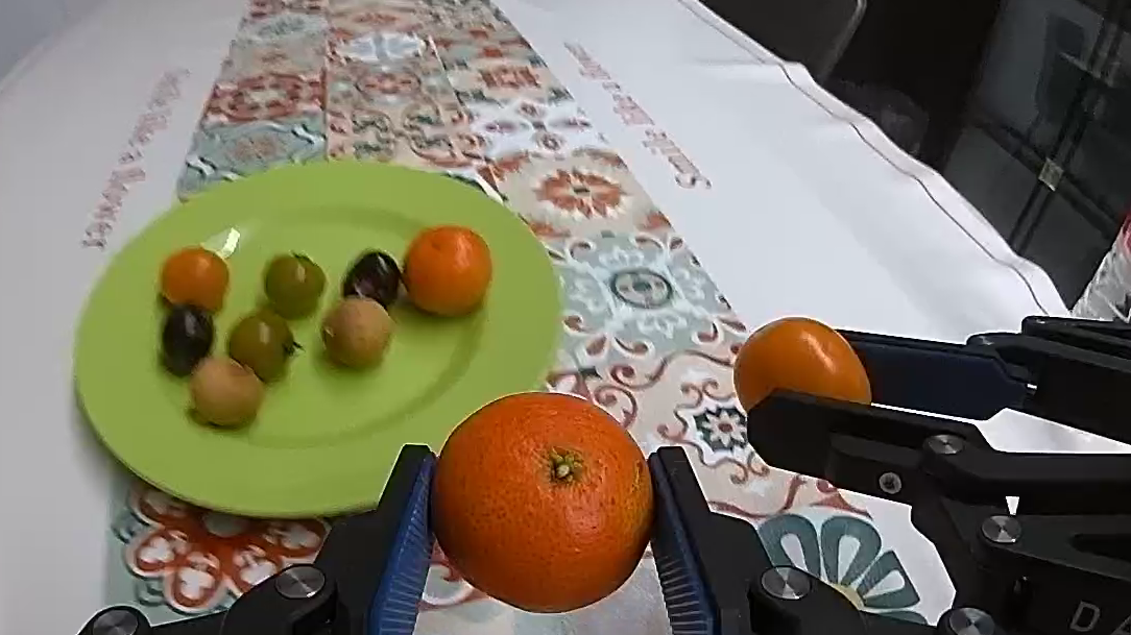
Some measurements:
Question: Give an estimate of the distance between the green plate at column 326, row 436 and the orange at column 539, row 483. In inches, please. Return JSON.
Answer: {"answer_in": 6.0}

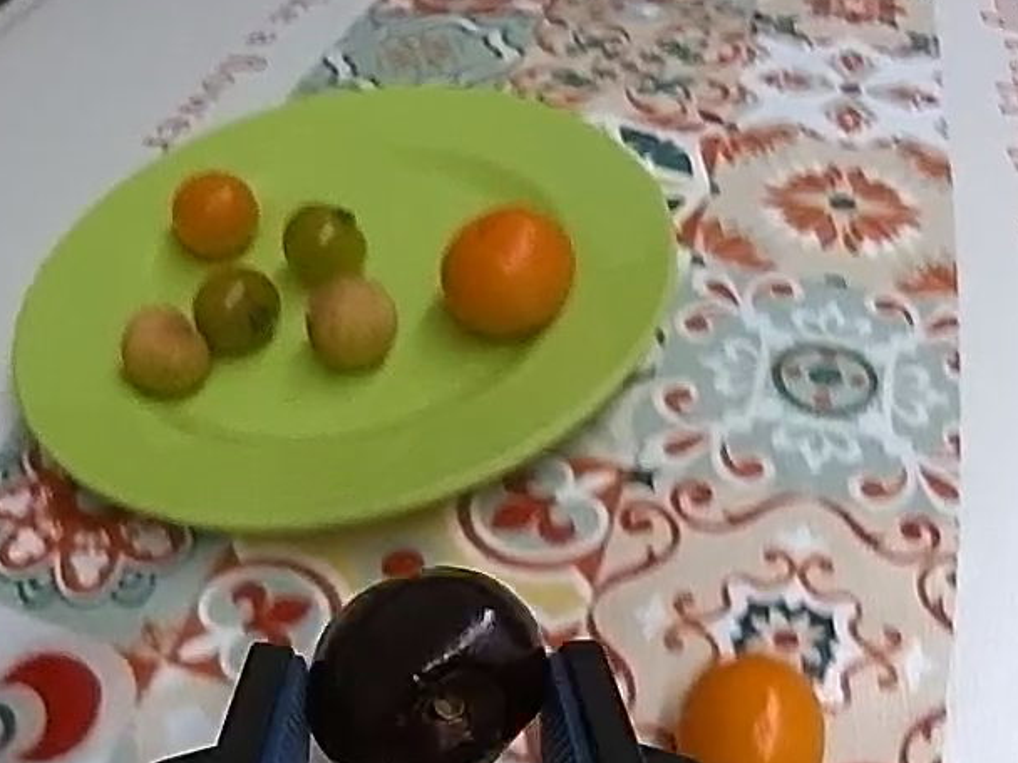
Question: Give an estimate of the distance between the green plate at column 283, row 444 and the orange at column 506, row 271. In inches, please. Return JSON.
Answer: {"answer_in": 3.2}

